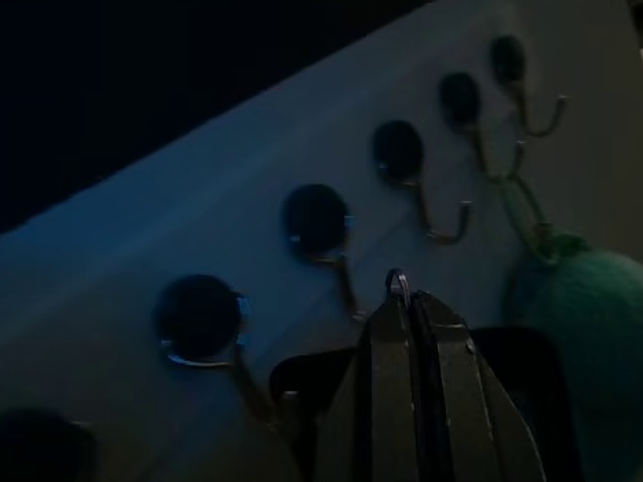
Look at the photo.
How far away from the viewer does the spot at column 366, row 157 sit?
=> 0.180 meters
Quick one: how much further out is the spot at column 496, row 127 than the spot at column 331, row 420?
=> 0.149 meters
How far into the scene is the spot at column 300, row 238, counting from the camera?
=> 0.158 meters
